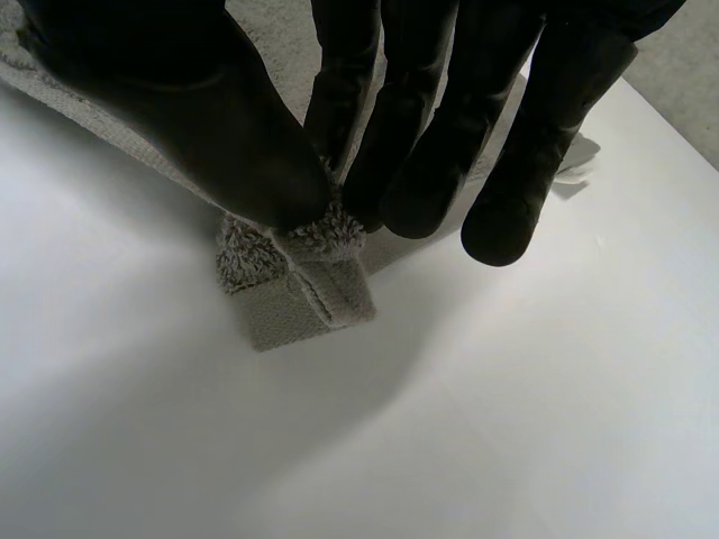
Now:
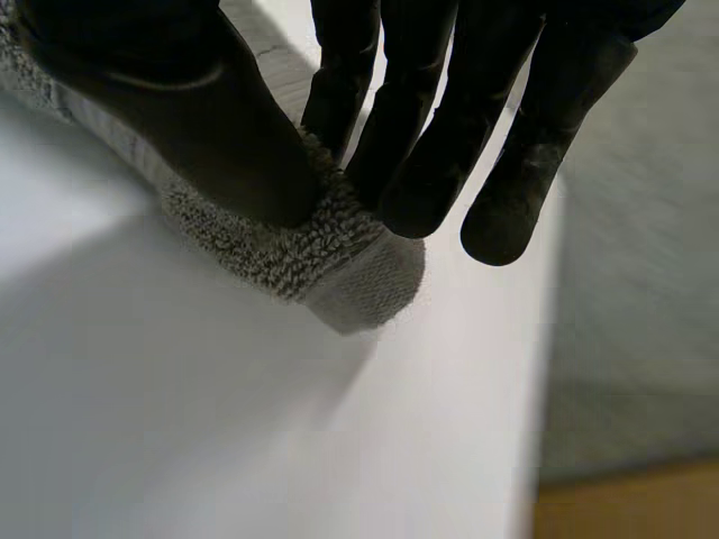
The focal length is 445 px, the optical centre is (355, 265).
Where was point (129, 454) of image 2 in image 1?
out of view
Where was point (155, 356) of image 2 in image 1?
out of view
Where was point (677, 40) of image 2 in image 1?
out of view
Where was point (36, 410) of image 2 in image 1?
out of view
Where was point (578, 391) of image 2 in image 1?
out of view
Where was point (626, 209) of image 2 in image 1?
out of view
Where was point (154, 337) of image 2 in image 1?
out of view
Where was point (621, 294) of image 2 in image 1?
out of view
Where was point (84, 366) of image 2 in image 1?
out of view
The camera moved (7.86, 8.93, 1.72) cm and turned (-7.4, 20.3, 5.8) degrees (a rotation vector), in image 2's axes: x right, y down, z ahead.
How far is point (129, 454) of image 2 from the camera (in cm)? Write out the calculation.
Same point in image 1: out of view, so can't triangulate
Estimated depth ≈ 13.5 cm
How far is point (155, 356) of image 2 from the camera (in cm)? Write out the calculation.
Same point in image 1: out of view, so can't triangulate
Estimated depth ≈ 14.8 cm
